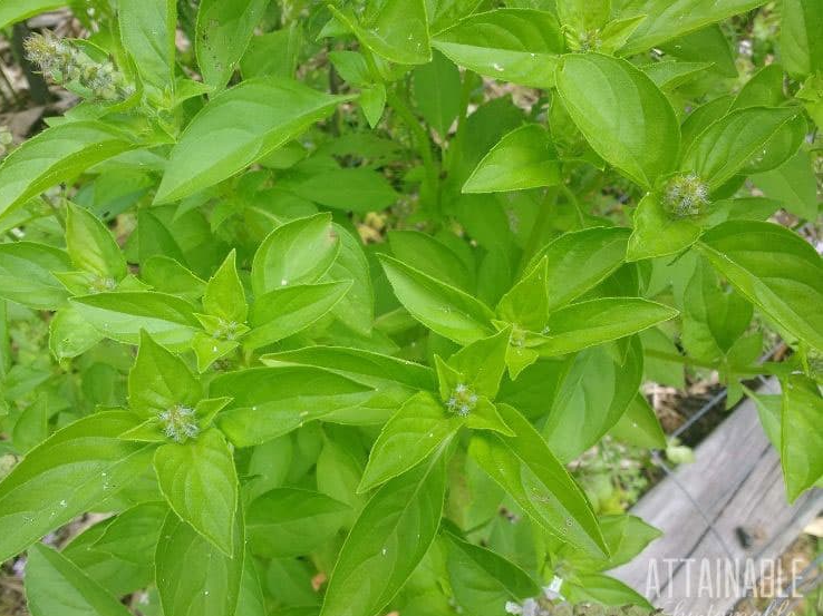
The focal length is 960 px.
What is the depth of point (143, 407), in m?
0.361
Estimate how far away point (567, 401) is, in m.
0.428
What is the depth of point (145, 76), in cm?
39.5
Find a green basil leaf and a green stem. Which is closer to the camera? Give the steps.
Green basil leaf: pixel (51, 489), depth ~ 34.2 cm
Green stem: pixel (702, 362), depth ~ 47.3 cm
Compare the depths: 34.2 < 47.3
Answer: green basil leaf
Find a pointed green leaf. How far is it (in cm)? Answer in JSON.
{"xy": [240, 133], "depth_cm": 39.5}
